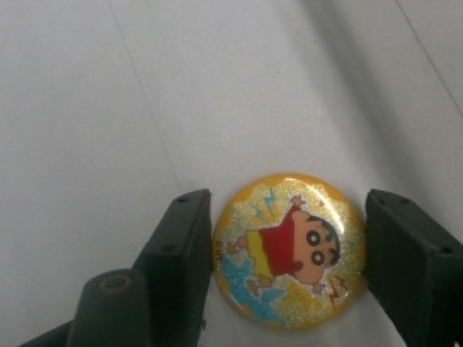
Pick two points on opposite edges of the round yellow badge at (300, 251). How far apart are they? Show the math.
True span ≈ 3.6 cm
Edge pixels: (213, 251), (365, 251)
Span in the image = 365 - 213 = 152 px
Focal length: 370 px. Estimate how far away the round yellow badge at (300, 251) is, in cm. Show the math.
Distance from the camera = focal length * true span / span in the image = 370 * 3.6 / 152 = 8.8 cm
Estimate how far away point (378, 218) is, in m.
0.085
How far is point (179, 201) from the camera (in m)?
0.096
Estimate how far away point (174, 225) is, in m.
0.080
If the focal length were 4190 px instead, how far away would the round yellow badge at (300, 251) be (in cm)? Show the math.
Distance from the camera = focal length * true span / span in the image = 4190 * 3.6 / 152 = 99.2 cm
